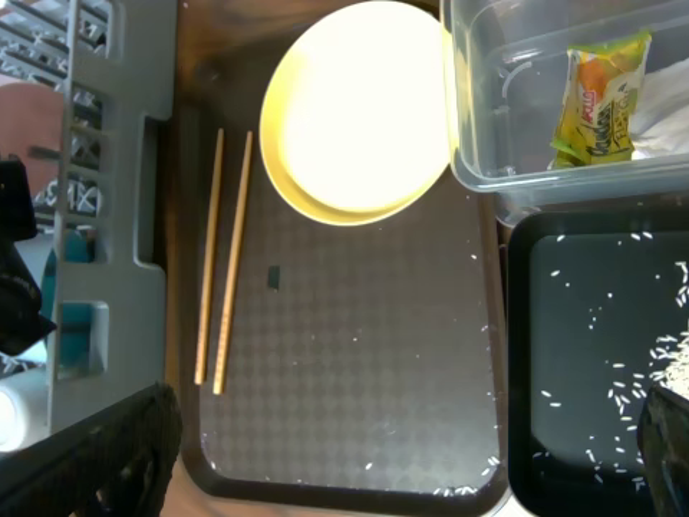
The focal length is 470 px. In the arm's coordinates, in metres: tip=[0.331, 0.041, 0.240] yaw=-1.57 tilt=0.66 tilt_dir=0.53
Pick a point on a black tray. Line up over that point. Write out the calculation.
Black tray: at (566, 354)
Where the gripper would land: (536, 351)
Gap right in the picture ~ 0.020 m
Gap up in the picture ~ -0.002 m
Picture right, in the arm's axes = (cos(yaw), sin(yaw)) = (cos(-1.57), sin(-1.57)) = (0.001, -1.000)
Picture up, in the arm's axes = (-sin(yaw), cos(yaw)) = (1.000, 0.001)
Move = gap right * picture right + gap up * picture up = 0.020 * (0.001, -1.000) + (-0.002) * (1.000, 0.001) = (-0.002, -0.020) m
Goal = tip + move = (0.331, 0.041) + (-0.002, -0.020) = (0.329, 0.021) m
Distance to move = sqrt((-0.002)**2 + (-0.020)**2) = 0.02010 m
Lined up already (within 0.02 m)? 0.02010 >= 0.02, so no
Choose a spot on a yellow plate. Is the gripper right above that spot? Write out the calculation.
Yellow plate: at (355, 137)
Where the gripper would land: (536, 351)
Gap right in the picture ~ -0.141 m
Gap up in the picture ~ 0.171 m
Picture right, in the arm's axes = (cos(yaw), sin(yaw)) = (cos(-1.57), sin(-1.57)) = (0.001, -1.000)
Picture up, in the arm's axes = (-sin(yaw), cos(yaw)) = (1.000, 0.001)
Move = gap right * picture right + gap up * picture up = -0.141 * (0.001, -1.000) + 0.171 * (1.000, 0.001) = (0.171, 0.141) m
Goal = tip + move = (0.331, 0.041) + (0.171, 0.141) = (0.502, 0.182) m
Distance to move = sqrt(0.171**2 + 0.141**2) = 0.222 m
Lined up (within 0.02 m)? 0.222 >= 0.02, so no
